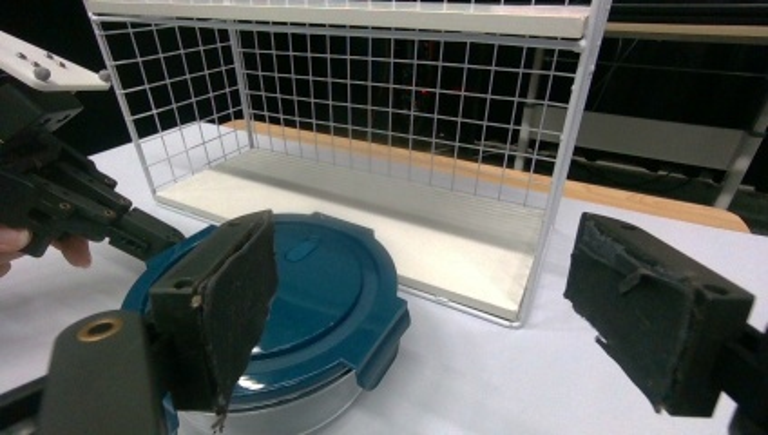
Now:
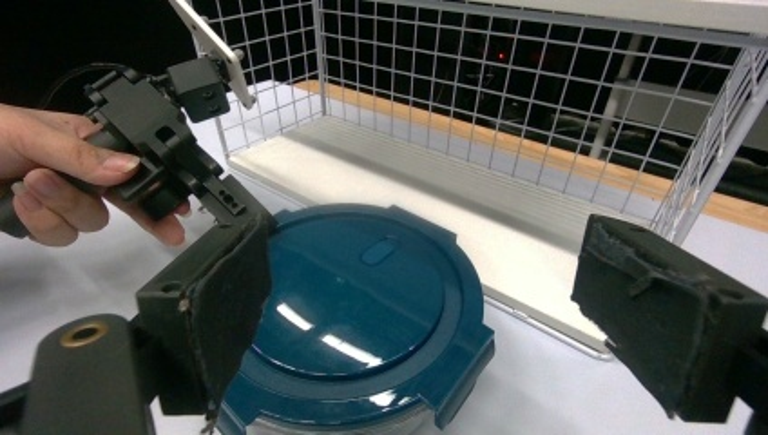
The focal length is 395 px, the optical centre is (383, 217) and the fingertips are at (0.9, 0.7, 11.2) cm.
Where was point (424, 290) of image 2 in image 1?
[344, 277]
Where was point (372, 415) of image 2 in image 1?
[300, 379]
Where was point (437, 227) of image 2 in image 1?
[356, 225]
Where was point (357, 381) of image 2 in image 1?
[285, 356]
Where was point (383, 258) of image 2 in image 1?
[306, 254]
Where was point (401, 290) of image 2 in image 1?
[323, 279]
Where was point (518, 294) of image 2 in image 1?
[438, 282]
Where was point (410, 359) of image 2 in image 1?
[332, 333]
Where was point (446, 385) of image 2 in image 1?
[365, 349]
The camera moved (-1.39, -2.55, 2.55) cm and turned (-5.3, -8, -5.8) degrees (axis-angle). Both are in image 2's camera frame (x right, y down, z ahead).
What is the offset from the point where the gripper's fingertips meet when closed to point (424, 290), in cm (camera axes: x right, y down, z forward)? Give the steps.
Match in image 1: (344, 277)
Lens distortion: small
Without the rotation = (344, 277) rotated by (5.3, 8, 5.8) degrees = (395, 238)
Disparity in y = 238 - 290 = -52 px
Pixels from centre = 238 - 217 = 21 px
Depth = (focal length * move down - pixels from centre * move ahead) / disparity = (395 * (-2.55) - 21 * 2.55) / (-52) = (-1007.25 - 53.55) / (-52) = -1060.8 / (-52) = 20.4 cm
Right of the camera = (x - centre x) * depth / focal length = (424 - 383) * 20.4 / 395 = 2.1 cm
Down from the camera = (y - centre y) * depth / focal length = (290 - 217) * 20.4 / 395 = 3.8 cm
Offset = (right, down, depth) - fingertips = (2.1, 3.8, 20.4) - (0.9, 0.7, 11.2) = (1.2, 3.1, 9.2) cm
Would closing now pinch that exact spot? no
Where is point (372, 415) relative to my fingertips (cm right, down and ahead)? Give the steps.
Match in image 1: (300, 379)
Lens distortion: small
Without the rotation = (300, 379) rotated by (5.3, 8, 5.8) degrees = (345, 329)
Disparity in y = 329 - 415 = -86 px
Pixels from centre = 329 - 217 = 112 px
Depth = (focal length * move down - pixels from centre * move ahead) / disparity = (395 * (-2.55) - 112 * 2.55) / (-86) = (-1007.25 - 285.6) / (-86) = -1292.85 / (-86) = 15.0 cm
Right of the camera = (x - centre x) * depth / focal length = (372 - 383) * 15.0 / 395 = -0.4 cm
Down from the camera = (y - centre y) * depth / focal length = (415 - 217) * 15.0 / 395 = 7.5 cm
Offset = (right, down, depth) - fingertips = (-0.4, 7.5, 15.0) - (0.9, 0.7, 11.2) = (-1.3, 6.8, 3.8) cm
Would closing now pinch that exact spot? no
